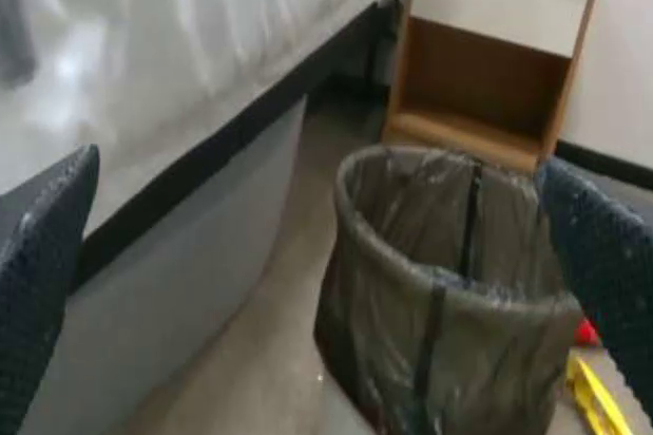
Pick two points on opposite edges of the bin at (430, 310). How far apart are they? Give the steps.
Real size ≈ 21.1 cm
Edges: (320, 293), (573, 332)
Size in pixels = √((573 − 320)² + (332 − 293)²) = 256 px
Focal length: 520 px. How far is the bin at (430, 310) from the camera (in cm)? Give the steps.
Distance from the camera = focal length × real size / size in pixels = 520 × 21.1 / 256 = 42.9 cm
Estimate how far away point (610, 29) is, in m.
1.292
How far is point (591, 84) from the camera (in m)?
1.344
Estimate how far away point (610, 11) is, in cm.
128.1
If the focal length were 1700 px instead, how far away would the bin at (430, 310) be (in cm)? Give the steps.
Distance from the camera = focal length × real size / size in pixels = 1700 × 21.1 / 256 = 140.1 cm
